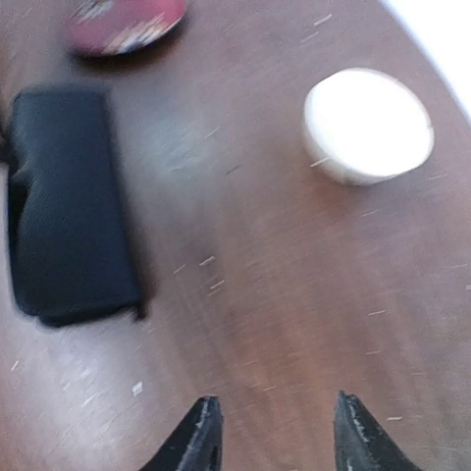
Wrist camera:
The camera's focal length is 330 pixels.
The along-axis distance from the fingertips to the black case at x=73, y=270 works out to 12.4 centimeters.
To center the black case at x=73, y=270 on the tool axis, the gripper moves 15.0 centimeters to the left and 2.5 centimeters down.
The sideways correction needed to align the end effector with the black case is 15.0 centimeters to the left.
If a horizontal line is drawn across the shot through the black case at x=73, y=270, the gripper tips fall below it.
